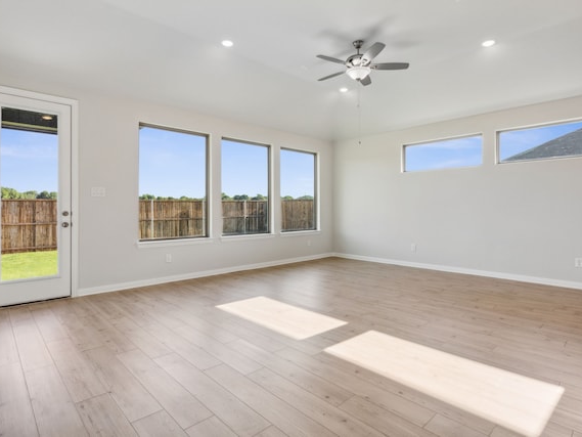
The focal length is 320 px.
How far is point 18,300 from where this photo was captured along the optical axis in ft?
12.6

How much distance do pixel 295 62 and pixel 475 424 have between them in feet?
14.3

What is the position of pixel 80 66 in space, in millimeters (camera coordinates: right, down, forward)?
(-2478, -1794, 3818)

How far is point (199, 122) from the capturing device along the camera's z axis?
536 centimetres

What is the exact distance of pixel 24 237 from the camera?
389 cm

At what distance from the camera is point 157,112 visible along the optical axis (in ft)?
16.0

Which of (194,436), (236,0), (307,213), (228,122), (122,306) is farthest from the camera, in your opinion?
(307,213)

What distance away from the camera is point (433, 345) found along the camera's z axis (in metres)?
2.65

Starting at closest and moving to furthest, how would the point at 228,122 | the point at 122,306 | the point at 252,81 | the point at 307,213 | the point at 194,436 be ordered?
1. the point at 194,436
2. the point at 122,306
3. the point at 252,81
4. the point at 228,122
5. the point at 307,213

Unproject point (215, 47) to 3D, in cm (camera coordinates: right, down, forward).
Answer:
(-94, -212, 399)

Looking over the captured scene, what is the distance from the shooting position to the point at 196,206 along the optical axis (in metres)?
5.48

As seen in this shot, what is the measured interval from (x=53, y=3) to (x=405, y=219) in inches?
232

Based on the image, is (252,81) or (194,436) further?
(252,81)

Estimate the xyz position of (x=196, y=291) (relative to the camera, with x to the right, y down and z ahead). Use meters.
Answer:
(-1.30, 1.00, 4.45)

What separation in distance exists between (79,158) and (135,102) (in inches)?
43.9

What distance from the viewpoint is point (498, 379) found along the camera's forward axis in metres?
2.10

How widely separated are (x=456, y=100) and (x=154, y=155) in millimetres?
4827

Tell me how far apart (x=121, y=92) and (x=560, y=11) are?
5.21 m

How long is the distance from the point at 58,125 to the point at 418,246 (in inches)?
236

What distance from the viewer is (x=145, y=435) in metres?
1.59

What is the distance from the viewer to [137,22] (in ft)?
11.2

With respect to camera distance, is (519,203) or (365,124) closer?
(519,203)

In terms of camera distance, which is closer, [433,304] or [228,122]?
[433,304]
